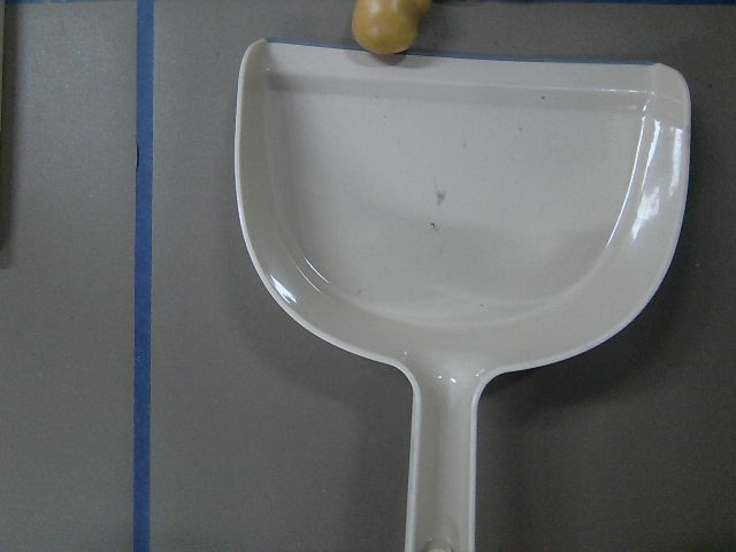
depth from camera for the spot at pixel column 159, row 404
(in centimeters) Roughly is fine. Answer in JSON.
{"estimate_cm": 31}

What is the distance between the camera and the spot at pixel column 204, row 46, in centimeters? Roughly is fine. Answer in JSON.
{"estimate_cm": 31}

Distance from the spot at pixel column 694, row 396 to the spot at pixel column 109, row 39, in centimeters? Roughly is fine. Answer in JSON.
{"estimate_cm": 39}

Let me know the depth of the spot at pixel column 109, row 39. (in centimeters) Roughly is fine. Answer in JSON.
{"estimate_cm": 31}

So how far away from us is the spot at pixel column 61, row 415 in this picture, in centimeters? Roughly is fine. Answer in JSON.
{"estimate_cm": 32}

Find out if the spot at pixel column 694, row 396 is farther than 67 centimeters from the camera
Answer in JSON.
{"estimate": false}

